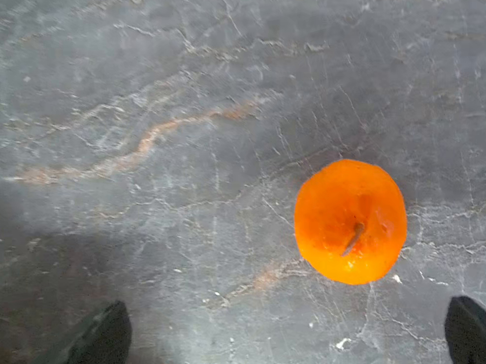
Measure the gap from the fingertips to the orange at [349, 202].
roughly 7.9 centimeters

